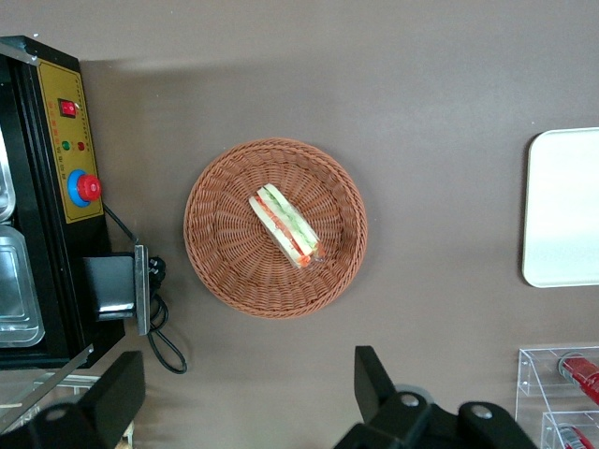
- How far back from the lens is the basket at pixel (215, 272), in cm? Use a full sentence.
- The depth of the basket at pixel (215, 272) is 61.1 cm.
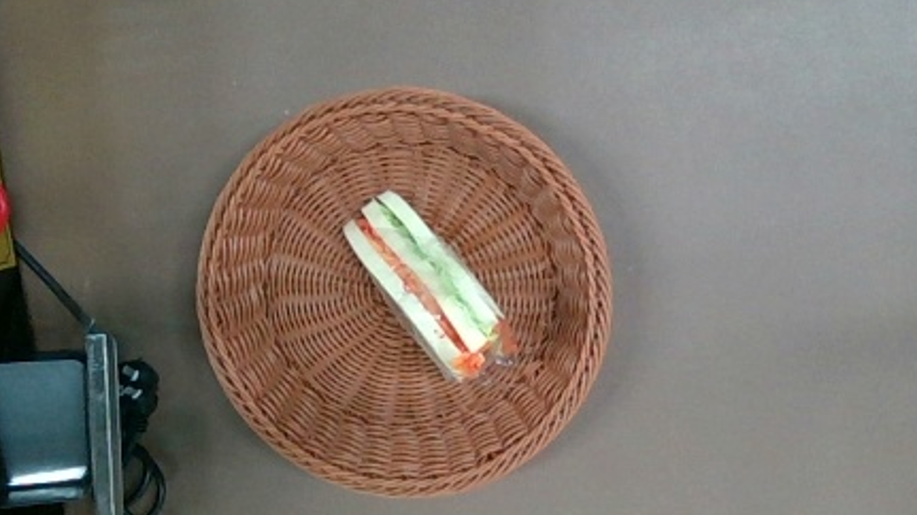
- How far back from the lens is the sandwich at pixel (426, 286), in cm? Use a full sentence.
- The depth of the sandwich at pixel (426, 286) is 53.4 cm.
